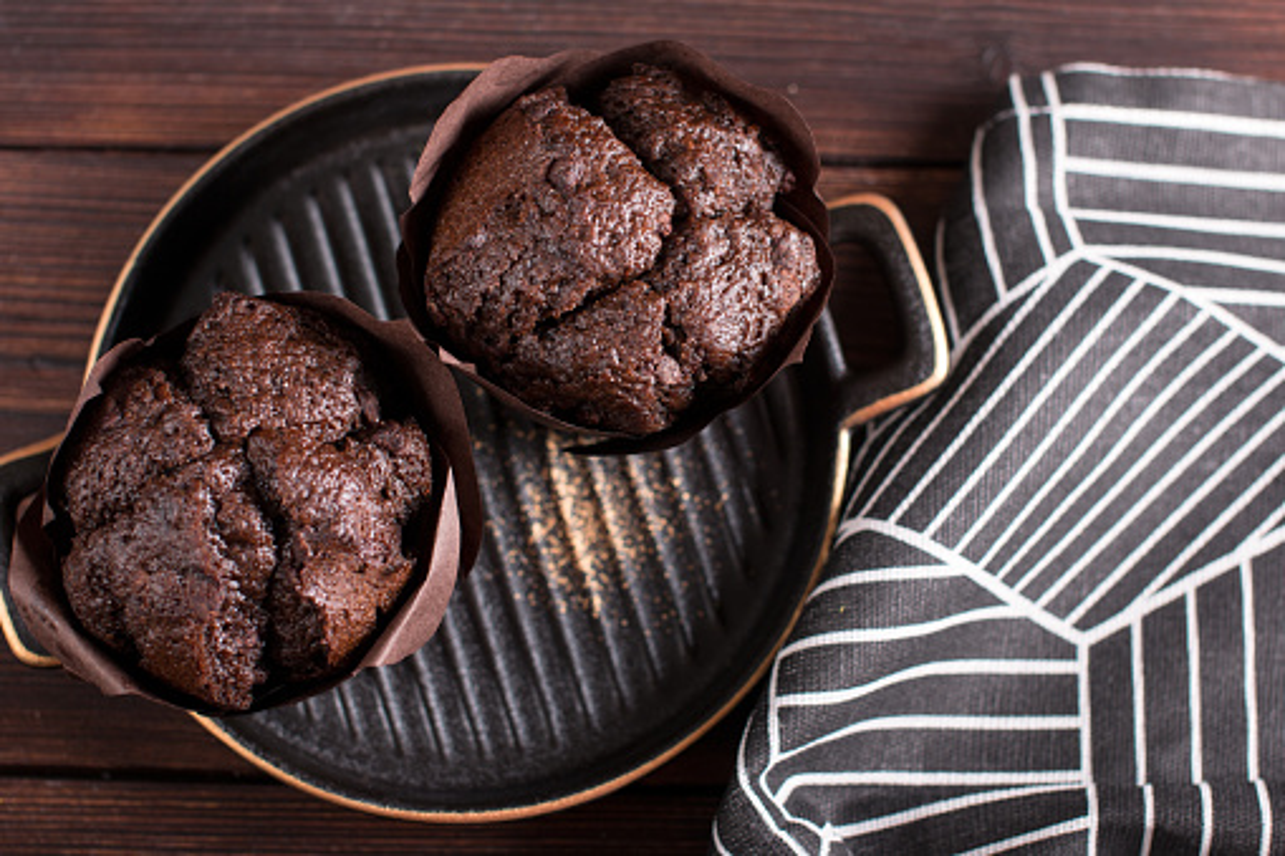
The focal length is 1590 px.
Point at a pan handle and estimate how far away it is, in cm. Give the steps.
Position in the image: (907, 301)
Endpoints: (879, 195), (905, 402)
Apparent size = sqrt((905 - 879)^2 + (402 - 195)^2) = 209 px
Actual size ≈ 4.6 cm
Distance from the camera = focal length * actual size / apparent size = 1590 * 4.6 / 209 = 35.0 cm
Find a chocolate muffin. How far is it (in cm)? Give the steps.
Position in the image: (241, 503)
Endpoints: (175, 685), (311, 311)
Apparent size = sqrt((311 - 175)^2 + (685 - 311)^2) = 398 px
Actual size ≈ 7.8 cm
Distance from the camera = focal length * actual size / apparent size = 1590 * 7.8 / 398 = 31.2 cm
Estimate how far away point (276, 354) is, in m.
0.32
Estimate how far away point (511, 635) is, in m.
0.37
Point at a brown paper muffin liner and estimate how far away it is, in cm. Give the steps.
Position in the image: (584, 82)
Endpoints: (417, 167), (831, 258)
Apparent size = sqrt((831 - 417)^2 + (258 - 167)^2) = 424 px
Actual size ≈ 8.9 cm
Distance from the camera = focal length * actual size / apparent size = 1590 * 8.9 / 424 = 33.4 cm
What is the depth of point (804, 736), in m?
0.35
